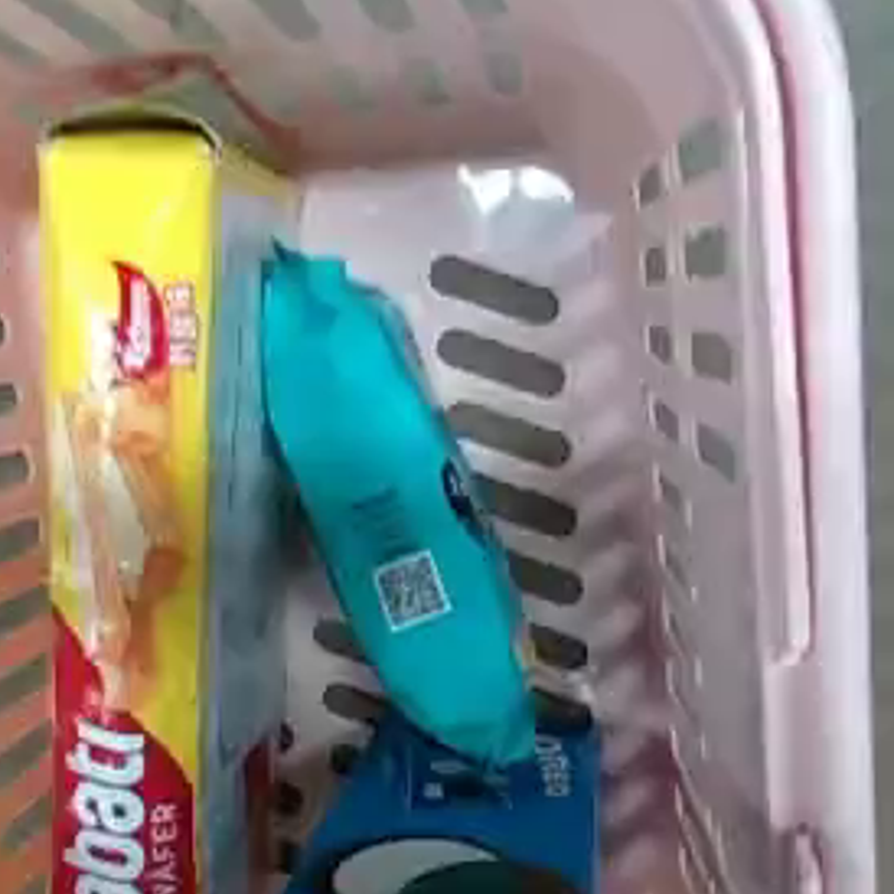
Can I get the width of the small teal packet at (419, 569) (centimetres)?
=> 3.8 centimetres.
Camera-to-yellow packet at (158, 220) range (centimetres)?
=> 22.7 centimetres.
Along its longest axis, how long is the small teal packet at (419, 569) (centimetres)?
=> 12.4 centimetres.
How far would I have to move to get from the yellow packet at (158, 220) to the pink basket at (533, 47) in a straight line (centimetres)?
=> 7.9 centimetres.
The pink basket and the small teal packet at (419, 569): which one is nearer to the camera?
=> The pink basket.
